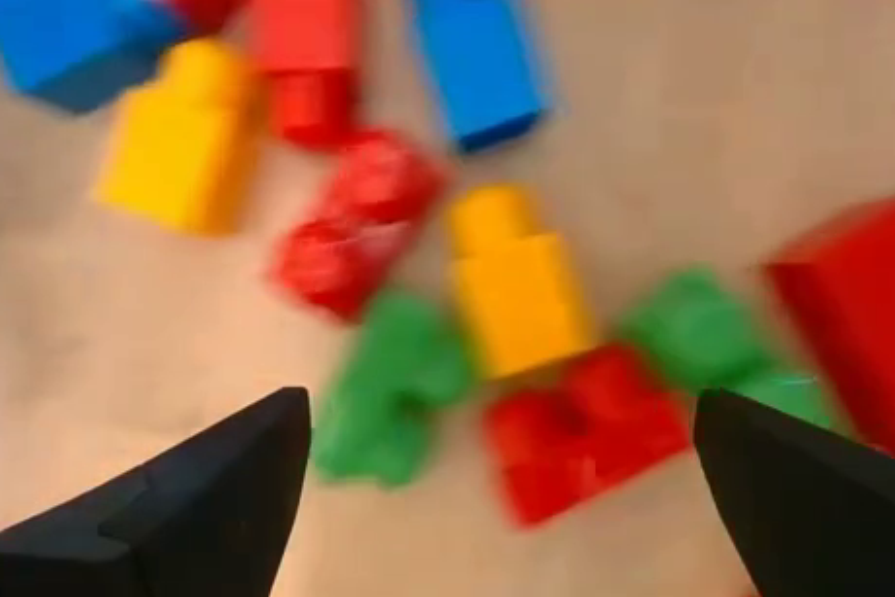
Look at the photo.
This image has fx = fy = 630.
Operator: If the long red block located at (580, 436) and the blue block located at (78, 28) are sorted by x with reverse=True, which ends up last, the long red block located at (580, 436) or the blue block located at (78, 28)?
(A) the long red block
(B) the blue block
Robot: B
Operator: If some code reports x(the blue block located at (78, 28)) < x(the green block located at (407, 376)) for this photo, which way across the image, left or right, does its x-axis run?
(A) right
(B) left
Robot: A
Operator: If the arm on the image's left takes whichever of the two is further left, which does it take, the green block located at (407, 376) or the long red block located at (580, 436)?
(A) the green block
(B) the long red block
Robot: A
